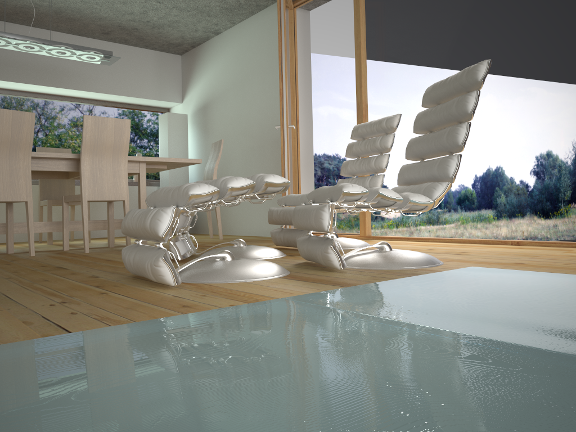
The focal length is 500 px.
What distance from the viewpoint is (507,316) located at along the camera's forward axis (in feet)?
4.06

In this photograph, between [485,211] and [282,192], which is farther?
[485,211]

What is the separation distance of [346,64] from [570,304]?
1976cm

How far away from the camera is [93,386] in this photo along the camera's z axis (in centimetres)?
80

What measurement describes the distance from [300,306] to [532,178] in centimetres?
250

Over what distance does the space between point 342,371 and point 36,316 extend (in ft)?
3.12

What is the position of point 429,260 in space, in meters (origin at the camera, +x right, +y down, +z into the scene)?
(0.66, 0.28, 2.33)

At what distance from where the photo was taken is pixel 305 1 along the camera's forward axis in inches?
201

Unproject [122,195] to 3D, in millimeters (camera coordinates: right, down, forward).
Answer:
(-1292, -43, 3889)

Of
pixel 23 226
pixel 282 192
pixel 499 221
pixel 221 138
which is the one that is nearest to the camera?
pixel 282 192

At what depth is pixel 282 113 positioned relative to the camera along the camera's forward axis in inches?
169

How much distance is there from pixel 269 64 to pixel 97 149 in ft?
7.36

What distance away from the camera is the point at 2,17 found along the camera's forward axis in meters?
5.42

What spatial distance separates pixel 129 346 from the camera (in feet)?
3.42

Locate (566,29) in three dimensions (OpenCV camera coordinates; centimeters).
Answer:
(175, -108, 314)

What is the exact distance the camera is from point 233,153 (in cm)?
587

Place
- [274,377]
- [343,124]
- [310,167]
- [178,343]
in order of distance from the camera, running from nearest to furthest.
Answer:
[274,377] → [178,343] → [310,167] → [343,124]

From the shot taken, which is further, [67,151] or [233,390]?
[67,151]

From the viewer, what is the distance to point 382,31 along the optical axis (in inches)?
169

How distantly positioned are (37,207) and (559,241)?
523 centimetres

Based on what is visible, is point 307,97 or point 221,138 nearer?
point 307,97

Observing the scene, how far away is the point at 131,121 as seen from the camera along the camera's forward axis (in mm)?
6846

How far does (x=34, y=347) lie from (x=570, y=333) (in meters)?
1.13
